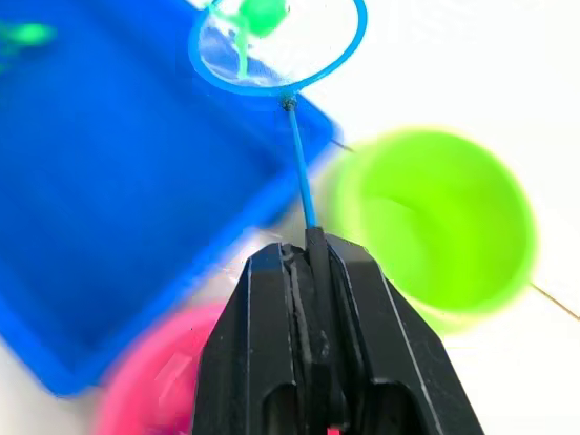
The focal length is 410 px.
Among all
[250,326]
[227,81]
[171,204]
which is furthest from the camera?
[171,204]

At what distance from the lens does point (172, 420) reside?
0.201 meters

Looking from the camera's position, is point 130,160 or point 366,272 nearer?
point 366,272

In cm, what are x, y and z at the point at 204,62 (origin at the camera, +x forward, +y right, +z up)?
(18.2, -3.8, 6.9)

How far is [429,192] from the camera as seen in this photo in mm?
269

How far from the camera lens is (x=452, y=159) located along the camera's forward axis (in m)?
0.250

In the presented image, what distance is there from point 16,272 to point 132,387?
0.099 metres

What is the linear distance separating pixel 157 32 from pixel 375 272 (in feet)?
0.934

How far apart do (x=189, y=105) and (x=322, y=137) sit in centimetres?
9.7

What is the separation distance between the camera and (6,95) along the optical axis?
268 millimetres

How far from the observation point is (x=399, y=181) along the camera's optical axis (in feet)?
0.879

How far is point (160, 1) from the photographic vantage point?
0.293m

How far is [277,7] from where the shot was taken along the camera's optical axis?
18.7 centimetres

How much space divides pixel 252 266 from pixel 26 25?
0.313 m

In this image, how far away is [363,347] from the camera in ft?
0.198

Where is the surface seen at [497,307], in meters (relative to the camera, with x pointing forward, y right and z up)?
(0.211, 0.106, -0.046)

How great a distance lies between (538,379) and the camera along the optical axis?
272mm

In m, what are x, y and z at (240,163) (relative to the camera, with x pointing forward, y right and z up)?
(0.271, -0.033, 0.036)

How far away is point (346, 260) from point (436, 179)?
0.206m

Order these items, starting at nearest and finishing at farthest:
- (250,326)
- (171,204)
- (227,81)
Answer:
(250,326), (227,81), (171,204)

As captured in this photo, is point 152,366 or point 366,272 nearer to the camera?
point 366,272

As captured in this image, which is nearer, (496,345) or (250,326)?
(250,326)

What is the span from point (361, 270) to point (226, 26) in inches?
6.56
